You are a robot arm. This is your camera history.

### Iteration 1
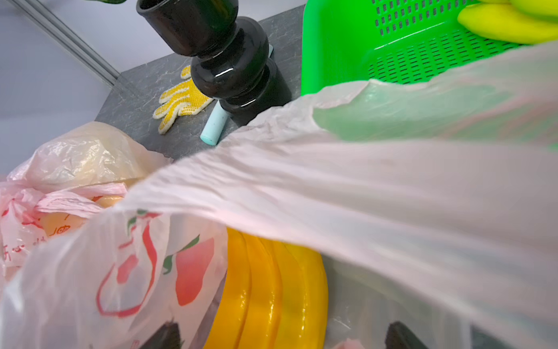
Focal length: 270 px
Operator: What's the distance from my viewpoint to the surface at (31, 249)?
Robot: Roughly 27.4 cm.
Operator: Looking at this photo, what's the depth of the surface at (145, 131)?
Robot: Roughly 53.1 cm.

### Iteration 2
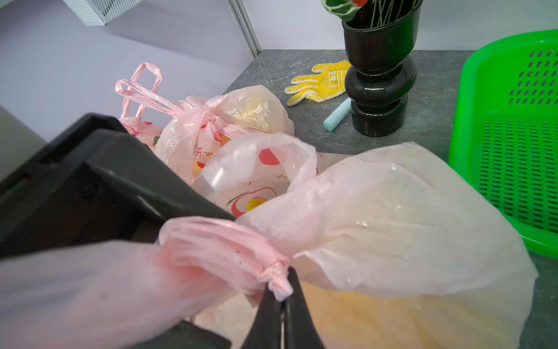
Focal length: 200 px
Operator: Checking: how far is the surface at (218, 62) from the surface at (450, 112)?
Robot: Roughly 66.9 cm.
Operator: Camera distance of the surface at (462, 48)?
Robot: Roughly 41.1 cm.
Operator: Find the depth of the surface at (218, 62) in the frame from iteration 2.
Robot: Roughly 68.3 cm.
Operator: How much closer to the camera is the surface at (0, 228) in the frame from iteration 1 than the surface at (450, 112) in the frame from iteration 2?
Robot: 5.2 cm.
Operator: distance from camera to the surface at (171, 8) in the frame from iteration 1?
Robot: Roughly 24.7 cm.
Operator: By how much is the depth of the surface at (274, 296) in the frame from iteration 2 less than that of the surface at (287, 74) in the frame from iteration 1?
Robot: 34.5 cm.
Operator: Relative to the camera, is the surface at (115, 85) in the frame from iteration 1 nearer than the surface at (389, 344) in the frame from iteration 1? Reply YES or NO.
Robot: NO.
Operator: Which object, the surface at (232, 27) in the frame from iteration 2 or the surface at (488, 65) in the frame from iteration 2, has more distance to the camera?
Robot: The surface at (232, 27) in the frame from iteration 2.
